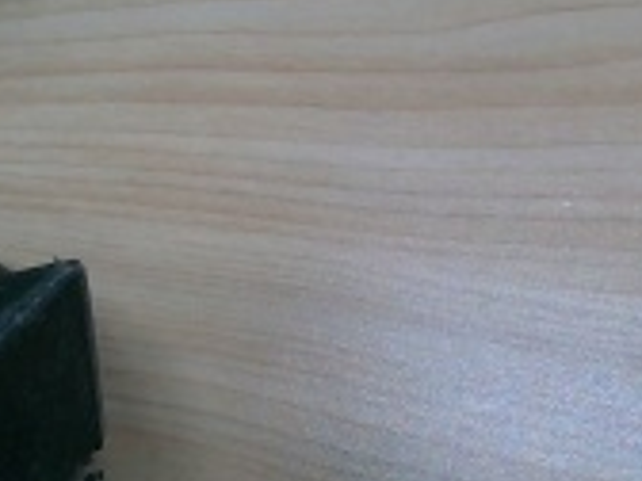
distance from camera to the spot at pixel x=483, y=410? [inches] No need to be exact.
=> About 5 in.
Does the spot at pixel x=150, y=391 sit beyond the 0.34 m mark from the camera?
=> no
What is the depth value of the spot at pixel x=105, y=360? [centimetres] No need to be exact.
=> That's 14 cm.
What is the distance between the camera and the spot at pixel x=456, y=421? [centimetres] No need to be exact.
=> Close to 13 cm.
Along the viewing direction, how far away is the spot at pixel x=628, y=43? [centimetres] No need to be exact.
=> Roughly 17 cm from the viewpoint.
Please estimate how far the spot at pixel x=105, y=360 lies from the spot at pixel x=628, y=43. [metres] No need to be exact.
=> Roughly 0.12 m.
